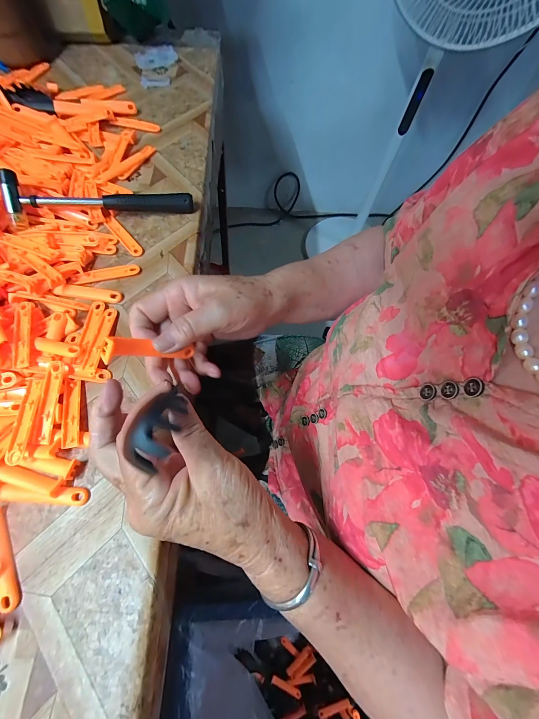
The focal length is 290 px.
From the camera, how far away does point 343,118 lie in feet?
3.822

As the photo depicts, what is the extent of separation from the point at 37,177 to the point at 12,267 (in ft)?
0.524

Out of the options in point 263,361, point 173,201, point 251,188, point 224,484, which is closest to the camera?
point 224,484

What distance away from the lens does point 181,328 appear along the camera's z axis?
21.0 cm

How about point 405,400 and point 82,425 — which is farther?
point 82,425

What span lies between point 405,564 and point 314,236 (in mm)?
1409

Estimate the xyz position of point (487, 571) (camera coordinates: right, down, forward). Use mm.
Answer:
(114, 113, 154)

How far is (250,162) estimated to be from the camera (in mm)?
1201

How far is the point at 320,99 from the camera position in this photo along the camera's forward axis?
1077 millimetres

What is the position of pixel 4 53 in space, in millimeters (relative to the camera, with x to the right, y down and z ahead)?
(-490, -557, 516)

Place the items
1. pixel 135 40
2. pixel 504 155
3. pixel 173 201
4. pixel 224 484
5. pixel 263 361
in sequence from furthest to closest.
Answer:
pixel 135 40, pixel 263 361, pixel 173 201, pixel 504 155, pixel 224 484

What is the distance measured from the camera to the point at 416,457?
19.0 cm

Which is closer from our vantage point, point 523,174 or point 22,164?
point 523,174

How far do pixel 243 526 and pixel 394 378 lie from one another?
0.520 feet

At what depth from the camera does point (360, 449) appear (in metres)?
0.228

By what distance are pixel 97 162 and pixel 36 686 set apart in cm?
55.8

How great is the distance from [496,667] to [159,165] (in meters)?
0.579

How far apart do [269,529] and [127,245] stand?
0.349m

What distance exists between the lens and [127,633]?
0.191 meters

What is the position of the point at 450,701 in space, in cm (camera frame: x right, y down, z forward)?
(10.3, 19.8, 16.3)

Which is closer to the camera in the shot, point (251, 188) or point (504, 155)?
point (504, 155)

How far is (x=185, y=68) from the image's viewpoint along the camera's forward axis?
568 mm

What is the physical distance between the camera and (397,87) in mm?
1120
